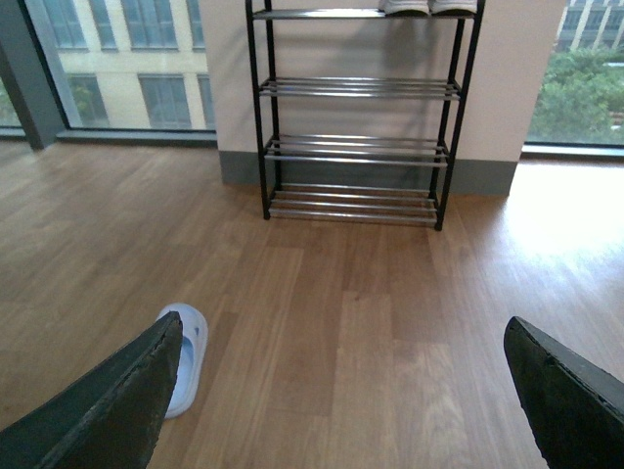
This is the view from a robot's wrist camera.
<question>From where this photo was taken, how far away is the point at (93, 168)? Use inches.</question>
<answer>about 57.2 inches</answer>
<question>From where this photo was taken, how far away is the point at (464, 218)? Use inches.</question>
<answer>about 44.3 inches</answer>
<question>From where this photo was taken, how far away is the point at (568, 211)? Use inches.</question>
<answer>about 45.9 inches</answer>
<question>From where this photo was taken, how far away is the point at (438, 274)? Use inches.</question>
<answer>about 35.7 inches</answer>
